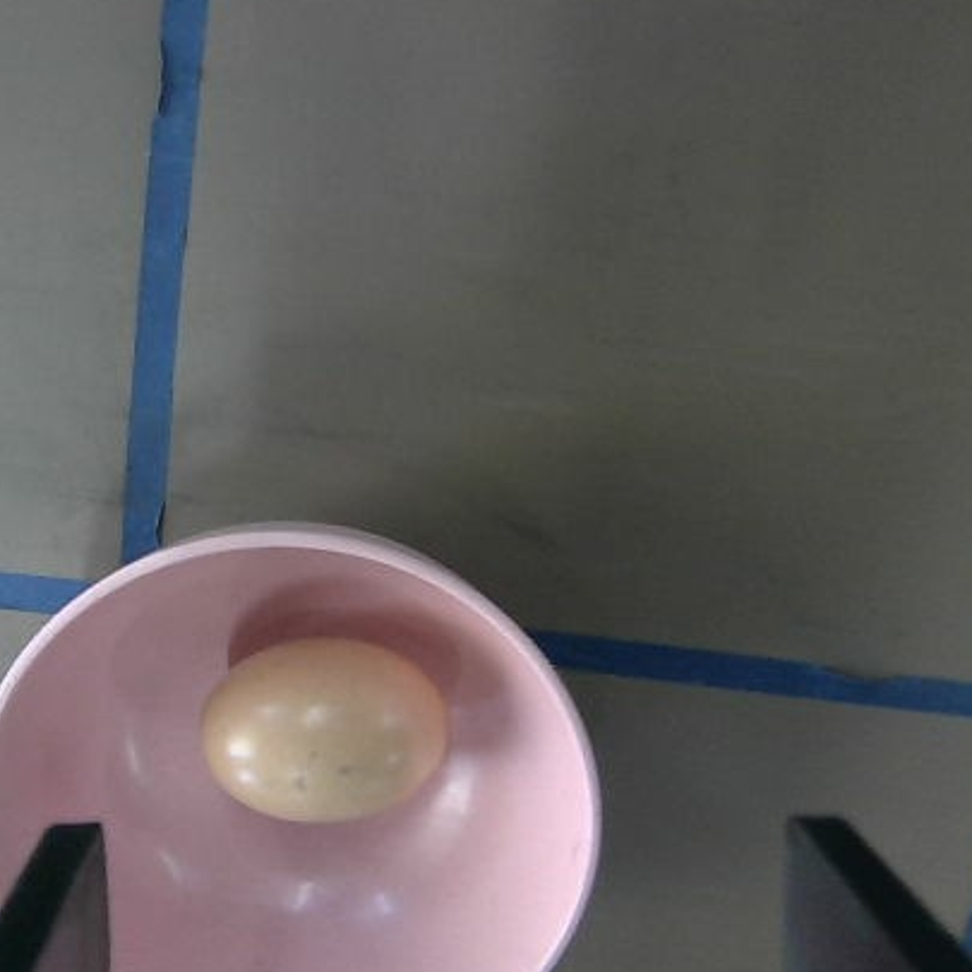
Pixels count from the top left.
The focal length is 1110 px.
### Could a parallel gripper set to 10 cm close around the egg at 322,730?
Yes.

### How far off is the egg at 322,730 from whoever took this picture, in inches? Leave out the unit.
9.9

